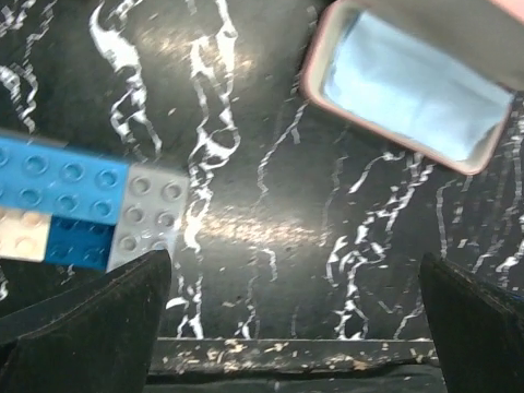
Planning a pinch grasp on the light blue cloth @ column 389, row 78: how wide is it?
60 mm.
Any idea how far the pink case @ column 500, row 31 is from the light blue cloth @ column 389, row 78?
72 mm.
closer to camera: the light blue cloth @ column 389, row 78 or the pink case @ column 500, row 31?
The pink case.
